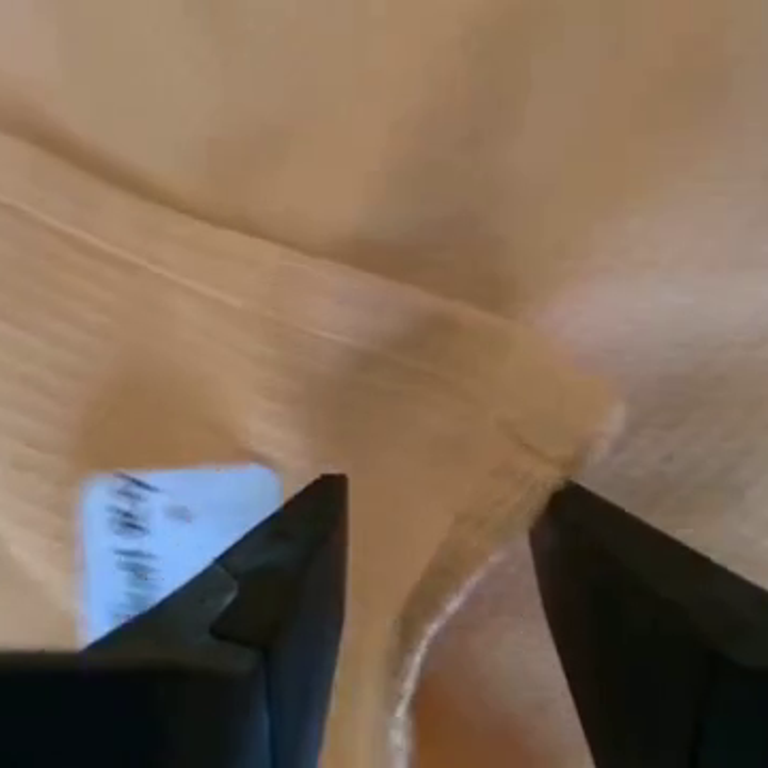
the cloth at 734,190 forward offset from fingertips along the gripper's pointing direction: 1.5cm
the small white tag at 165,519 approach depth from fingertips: 1.4cm
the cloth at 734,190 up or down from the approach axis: Up
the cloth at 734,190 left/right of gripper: Right
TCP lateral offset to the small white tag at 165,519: Left: 5.0cm
